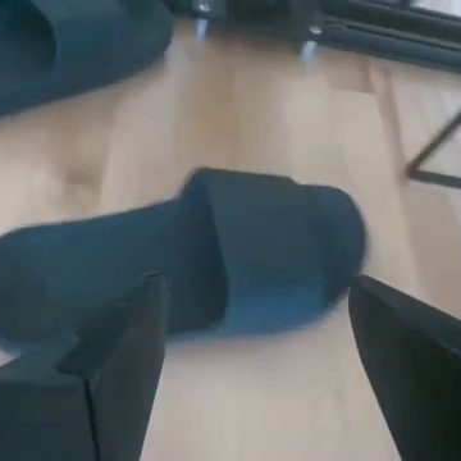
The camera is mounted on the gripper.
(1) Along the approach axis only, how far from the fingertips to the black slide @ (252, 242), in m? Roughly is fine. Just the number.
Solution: 0.11
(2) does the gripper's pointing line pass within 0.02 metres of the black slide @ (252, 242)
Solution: No.
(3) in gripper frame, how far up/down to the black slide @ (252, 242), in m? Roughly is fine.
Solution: 0.03 down
